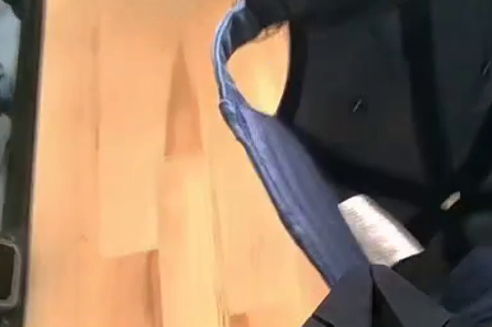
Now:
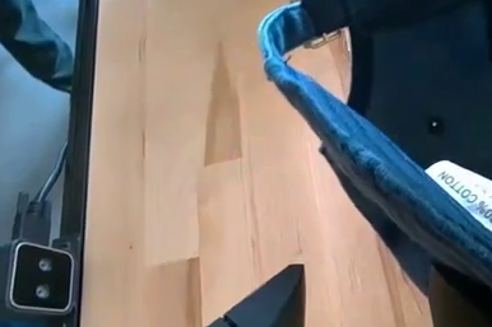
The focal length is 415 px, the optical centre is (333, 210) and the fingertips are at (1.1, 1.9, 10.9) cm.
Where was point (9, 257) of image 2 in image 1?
out of view
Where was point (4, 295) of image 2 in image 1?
out of view
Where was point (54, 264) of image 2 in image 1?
out of view
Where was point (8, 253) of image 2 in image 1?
out of view
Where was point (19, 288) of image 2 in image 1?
out of view
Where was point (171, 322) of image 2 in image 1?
[128, 315]
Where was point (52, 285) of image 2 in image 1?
out of view
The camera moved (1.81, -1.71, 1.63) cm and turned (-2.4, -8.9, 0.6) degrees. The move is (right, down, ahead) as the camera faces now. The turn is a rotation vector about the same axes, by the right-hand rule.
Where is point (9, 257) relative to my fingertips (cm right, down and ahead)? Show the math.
Match in image 1: out of view, so can't triangulate
Depth ≈ 25.9 cm
Right of the camera ≈ -20.5 cm
Down from the camera ≈ 3.0 cm
From the fingertips = (right, down, depth) − fingertips = (-20.5, 3.0, 25.9) − (1.1, 1.9, 10.9) = (-21.6, 1.1, 15.0) cm
Between the fingers? no
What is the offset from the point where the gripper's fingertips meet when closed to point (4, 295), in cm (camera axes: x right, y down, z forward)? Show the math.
Match in image 1: out of view, so can't triangulate
Depth ≈ 25.0 cm
Right of the camera ≈ -20.1 cm
Down from the camera ≈ 5.2 cm
From the fingertips = (right, down, depth) − fingertips = (-20.1, 5.2, 25.0) − (1.1, 1.9, 10.9) = (-21.2, 3.3, 14.1) cm
Between the fingers? no
